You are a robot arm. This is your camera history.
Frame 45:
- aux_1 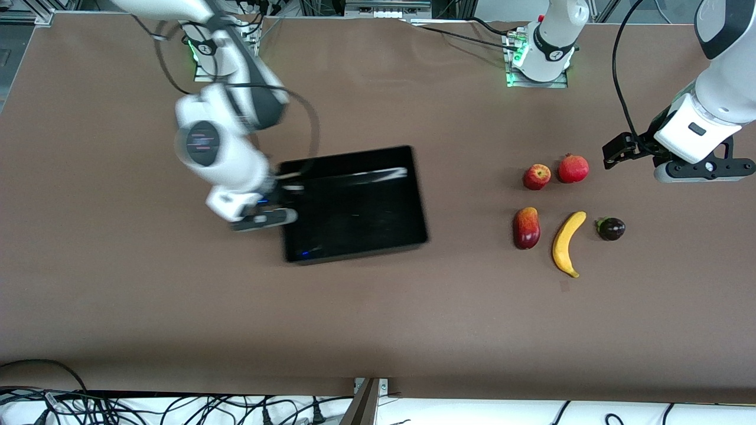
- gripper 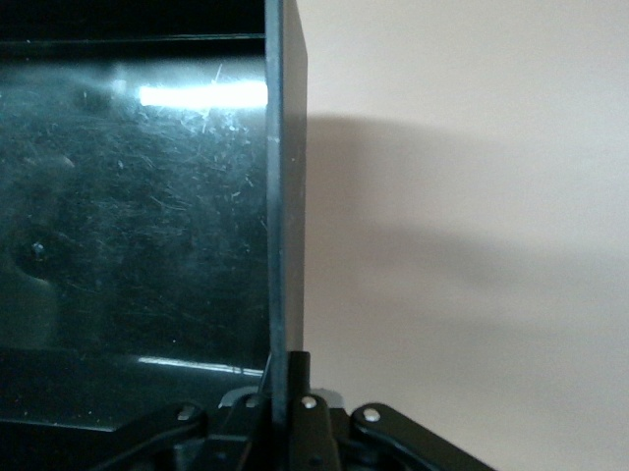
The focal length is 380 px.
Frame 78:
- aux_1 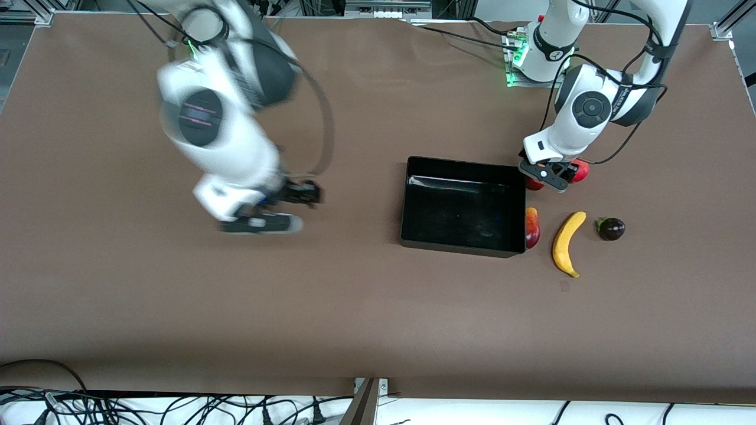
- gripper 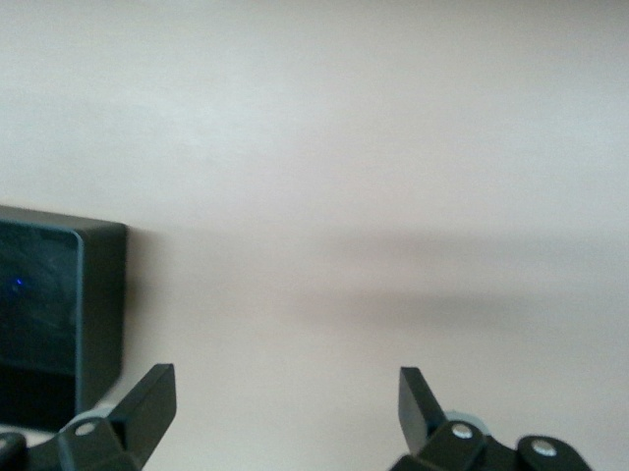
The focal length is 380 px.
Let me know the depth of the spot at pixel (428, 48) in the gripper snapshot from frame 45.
It's about 27.8 cm away.
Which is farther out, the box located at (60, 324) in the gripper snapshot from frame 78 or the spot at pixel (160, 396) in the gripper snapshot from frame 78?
The box located at (60, 324) in the gripper snapshot from frame 78 is further.
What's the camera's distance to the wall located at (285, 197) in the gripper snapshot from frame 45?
That's 11.0 cm.
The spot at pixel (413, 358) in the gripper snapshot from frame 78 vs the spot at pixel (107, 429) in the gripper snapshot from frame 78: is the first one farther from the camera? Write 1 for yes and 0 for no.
1
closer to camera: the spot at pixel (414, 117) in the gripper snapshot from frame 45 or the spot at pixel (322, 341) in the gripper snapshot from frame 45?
The spot at pixel (414, 117) in the gripper snapshot from frame 45, it seems.
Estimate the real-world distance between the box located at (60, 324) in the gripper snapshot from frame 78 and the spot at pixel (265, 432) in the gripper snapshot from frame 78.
Straight line: 31.8 cm.
